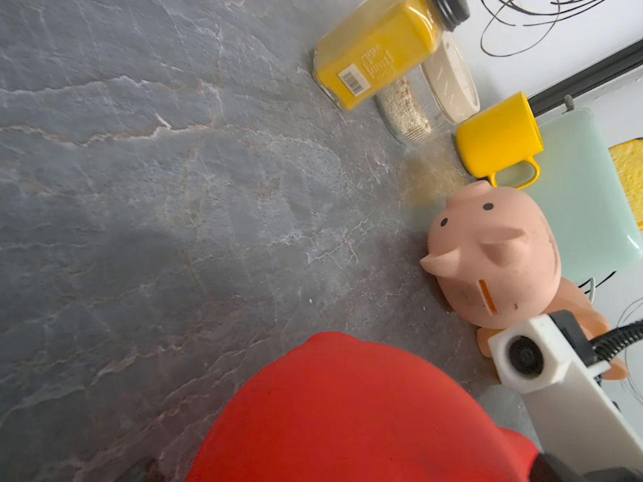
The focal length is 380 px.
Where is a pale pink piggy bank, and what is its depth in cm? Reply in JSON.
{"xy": [491, 261], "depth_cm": 28.4}
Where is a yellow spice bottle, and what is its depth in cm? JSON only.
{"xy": [386, 39], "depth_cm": 24.8}
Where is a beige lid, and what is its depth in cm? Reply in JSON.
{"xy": [446, 69], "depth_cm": 31.5}
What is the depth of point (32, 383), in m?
0.106
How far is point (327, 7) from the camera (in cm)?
33.6
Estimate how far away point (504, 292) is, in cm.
29.1
